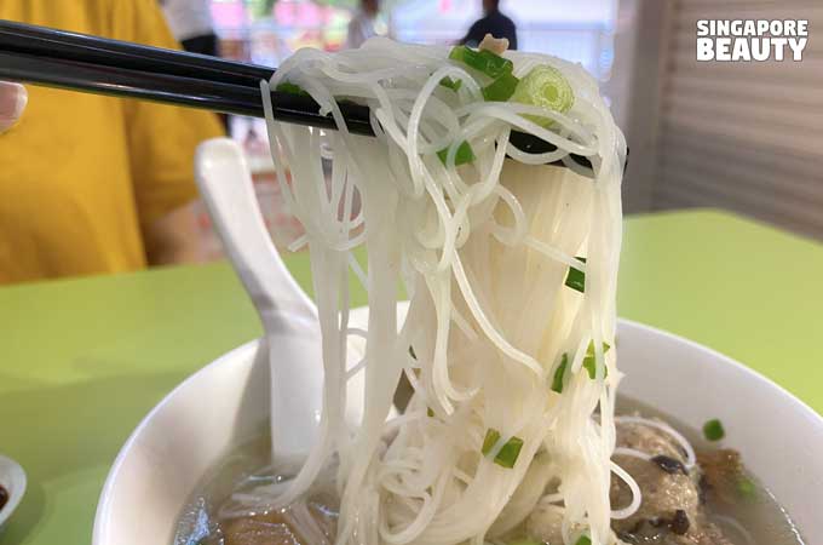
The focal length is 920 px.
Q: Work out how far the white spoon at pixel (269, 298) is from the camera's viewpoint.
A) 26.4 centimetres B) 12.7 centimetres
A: A
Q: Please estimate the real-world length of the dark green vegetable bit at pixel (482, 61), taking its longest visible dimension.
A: 1.3 centimetres
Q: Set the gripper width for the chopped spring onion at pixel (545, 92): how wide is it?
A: 1.1 centimetres
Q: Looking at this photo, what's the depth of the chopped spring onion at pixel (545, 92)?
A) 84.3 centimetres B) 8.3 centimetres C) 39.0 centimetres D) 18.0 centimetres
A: D
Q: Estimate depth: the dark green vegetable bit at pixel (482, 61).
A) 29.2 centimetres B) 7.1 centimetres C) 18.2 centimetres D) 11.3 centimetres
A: C
